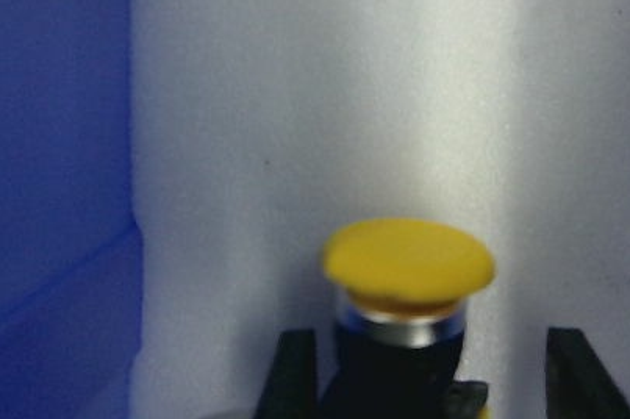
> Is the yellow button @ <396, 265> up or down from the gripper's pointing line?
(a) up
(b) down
a
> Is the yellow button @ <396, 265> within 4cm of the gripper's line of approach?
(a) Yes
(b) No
a
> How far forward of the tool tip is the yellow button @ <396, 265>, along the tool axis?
0.7cm
